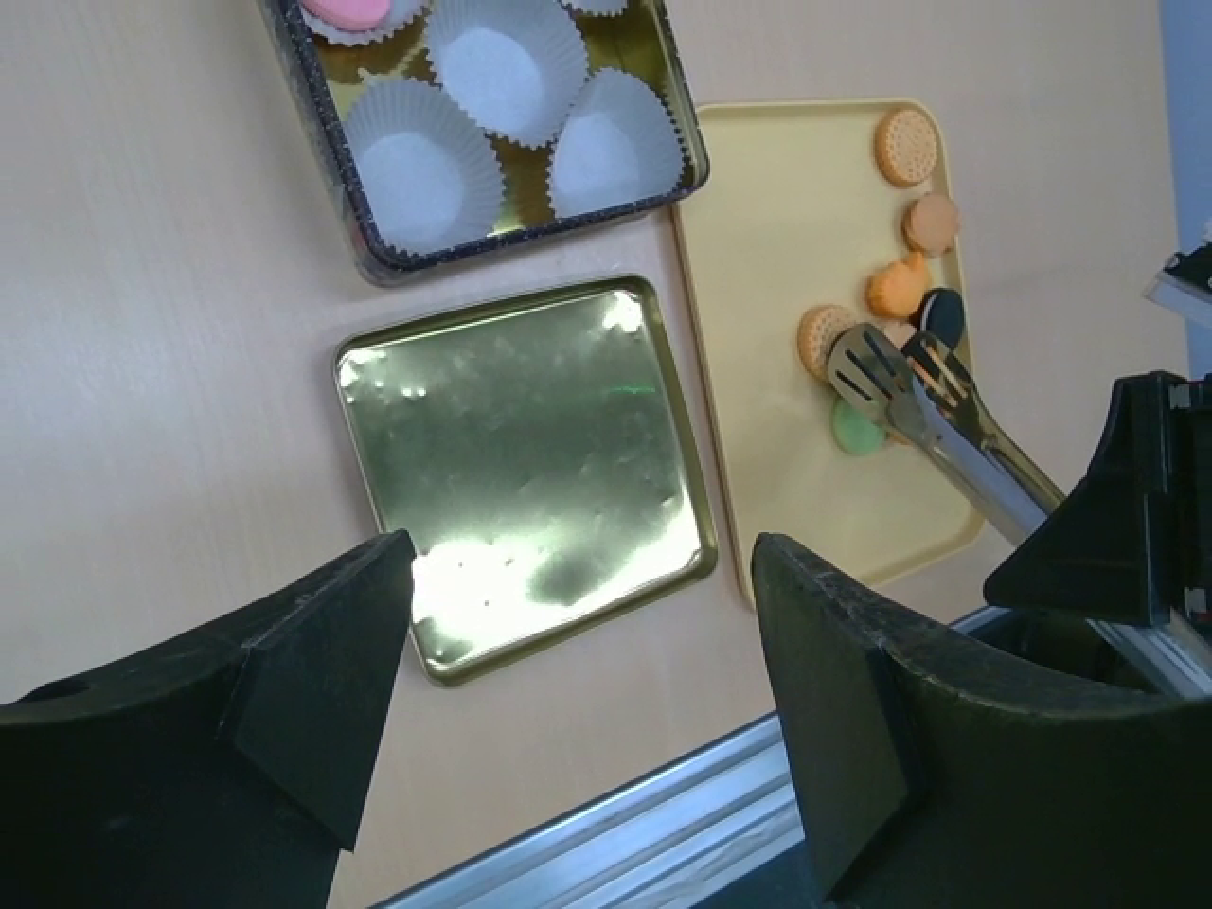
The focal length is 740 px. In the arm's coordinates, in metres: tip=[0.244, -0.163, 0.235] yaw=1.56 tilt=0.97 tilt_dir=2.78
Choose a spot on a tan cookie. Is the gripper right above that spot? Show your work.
Tan cookie: at (906, 141)
Spot straight below the gripper: (388, 501)
Error right in the image ≈ 0.325 m
Error up in the image ≈ 0.225 m
Image right, in the arm's axes = (cos(yaw), sin(yaw)) = (cos(1.56), sin(1.56)) = (0.011, 1.000)
Image up, in the arm's axes = (-sin(yaw), cos(yaw)) = (-1.000, 0.011)
Move = error right × image right + error up × image up = 0.325 × (0.011, 1.000) + 0.225 × (-1.000, 0.011) = (-0.221, 0.327) m
Goal = tip + move = (0.244, -0.163) + (-0.221, 0.327) = (0.023, 0.164) m
Length of the move = √((-0.221)² + 0.327²) = 0.395 m
Lined up (within 0.02 m)? 0.395 ≥ 0.02, so no
